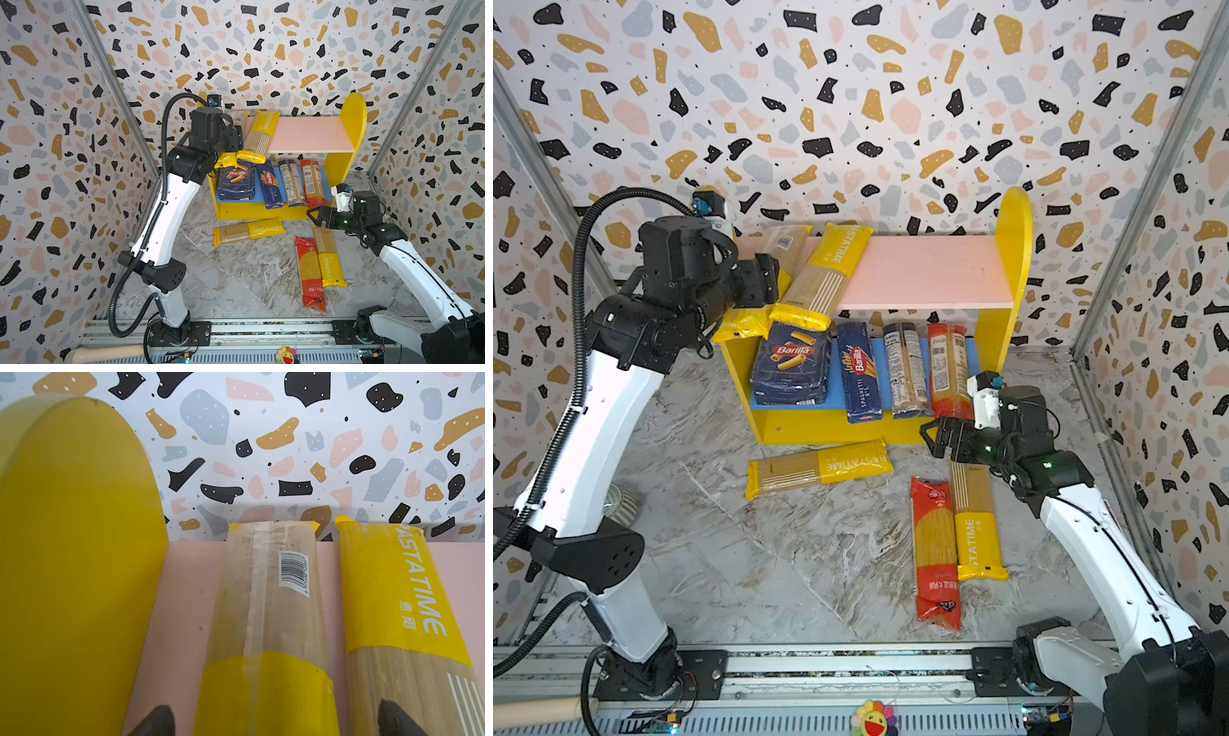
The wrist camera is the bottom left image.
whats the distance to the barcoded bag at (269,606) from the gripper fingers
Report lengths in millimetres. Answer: 80
